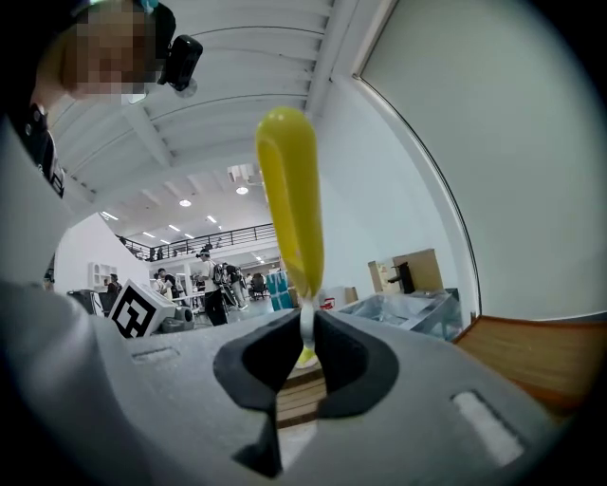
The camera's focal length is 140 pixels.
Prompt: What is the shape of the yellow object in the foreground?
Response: The yellow object is elongated with a rounded end.

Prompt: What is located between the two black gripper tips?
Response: The narrow lower end of the object with the yellow handle is located between the black gripper tips.

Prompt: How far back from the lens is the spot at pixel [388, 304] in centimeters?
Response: Around 76.8 cm.

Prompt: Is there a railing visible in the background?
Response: Yes, a railing is visible in the background.

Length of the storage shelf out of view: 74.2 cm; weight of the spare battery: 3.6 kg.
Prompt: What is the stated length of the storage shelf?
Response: 74.2 cm

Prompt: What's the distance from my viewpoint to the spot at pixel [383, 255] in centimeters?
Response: Around 101.2 cm.

